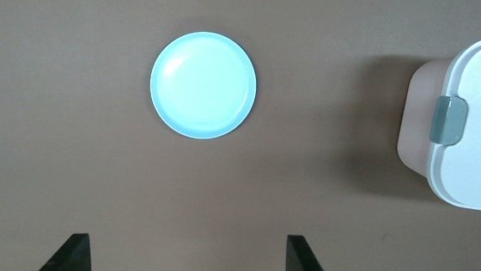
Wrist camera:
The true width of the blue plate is 18.4 centimeters.
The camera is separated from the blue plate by 58.9 centimeters.
